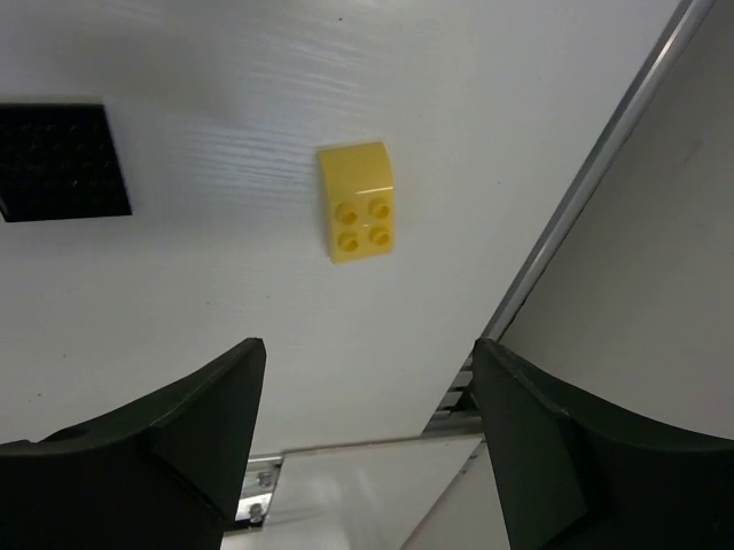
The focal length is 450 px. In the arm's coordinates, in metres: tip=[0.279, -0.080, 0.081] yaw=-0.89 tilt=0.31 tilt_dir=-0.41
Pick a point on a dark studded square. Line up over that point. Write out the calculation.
Dark studded square: at (60, 169)
Where the gripper would land: (311, 197)
Offset right in the image ≈ -0.099 m
Offset up in the image ≈ 0.031 m
Image right, in the arm's axes = (cos(yaw), sin(yaw)) = (cos(-0.89), sin(-0.89)) = (0.629, -0.777)
Image up, in the arm's axes = (-sin(yaw), cos(yaw)) = (0.777, 0.629)
Move = offset right * image right + offset up * image up = -0.099 * (0.629, -0.777) + 0.031 * (0.777, 0.629) = (-0.038, 0.096) m
New position = tip + move = (0.279, -0.080) + (-0.038, 0.096) = (0.241, 0.016) m
Distance to move = sqrt((-0.038)^2 + 0.096^2) = 0.103 m
Already lined up (within 0.02 m)? 0.103 >= 0.02, so no
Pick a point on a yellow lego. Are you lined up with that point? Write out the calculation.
Yellow lego: at (358, 172)
Where the gripper would land: (311, 197)
Offset right in the image ≈ 0.020 m
Offset up in the image ≈ 0.017 m
Image right, in the arm's axes = (cos(yaw), sin(yaw)) = (cos(-0.89), sin(-0.89)) = (0.629, -0.777)
Image up, in the arm's axes = (-sin(yaw), cos(yaw)) = (0.777, 0.629)
Move = offset right * image right + offset up * image up = 0.020 * (0.629, -0.777) + 0.017 * (0.777, 0.629) = (0.026, -0.005) m
New position = tip + move = (0.279, -0.080) + (0.026, -0.005) = (0.305, -0.085) m
Distance to move = sqrt(0.026^2 + (-0.005)^2) = 0.026 m
Lined up (within 0.02 m)? 0.026 >= 0.02, so no
